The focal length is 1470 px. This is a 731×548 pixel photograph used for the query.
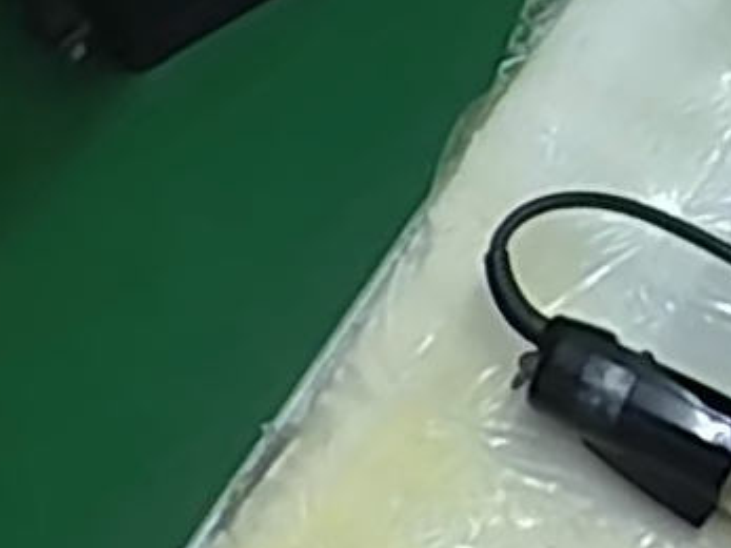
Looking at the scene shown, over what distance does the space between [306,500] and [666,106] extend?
0.233 m

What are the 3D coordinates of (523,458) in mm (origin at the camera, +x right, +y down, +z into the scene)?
(59, 69, 545)

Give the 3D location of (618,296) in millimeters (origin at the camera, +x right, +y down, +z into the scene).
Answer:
(101, 9, 582)

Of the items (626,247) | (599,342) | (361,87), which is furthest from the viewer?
(361,87)

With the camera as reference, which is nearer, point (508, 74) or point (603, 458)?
point (603, 458)

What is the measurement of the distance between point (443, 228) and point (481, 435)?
0.093m

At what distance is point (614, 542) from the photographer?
0.530 m

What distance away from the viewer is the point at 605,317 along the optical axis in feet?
1.898

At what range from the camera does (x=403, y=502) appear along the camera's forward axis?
1.773ft

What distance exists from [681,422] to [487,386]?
0.078 metres

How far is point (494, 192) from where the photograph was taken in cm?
60.2

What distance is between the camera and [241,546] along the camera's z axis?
537 mm

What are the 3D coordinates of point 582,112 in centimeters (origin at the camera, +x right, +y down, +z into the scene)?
(9.2, -6.8, 62.0)

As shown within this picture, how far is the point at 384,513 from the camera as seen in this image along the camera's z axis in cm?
53.9

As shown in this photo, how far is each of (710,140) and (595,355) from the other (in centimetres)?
14.1

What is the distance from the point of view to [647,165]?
0.608m

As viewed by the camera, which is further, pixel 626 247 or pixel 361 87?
pixel 361 87

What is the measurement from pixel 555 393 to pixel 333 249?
0.827ft

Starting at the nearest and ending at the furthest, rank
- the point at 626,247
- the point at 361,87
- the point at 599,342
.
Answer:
the point at 599,342 → the point at 626,247 → the point at 361,87

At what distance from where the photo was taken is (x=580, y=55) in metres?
0.638

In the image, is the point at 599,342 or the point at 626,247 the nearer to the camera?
the point at 599,342

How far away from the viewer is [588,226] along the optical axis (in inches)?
23.40

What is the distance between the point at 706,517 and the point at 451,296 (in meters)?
0.131
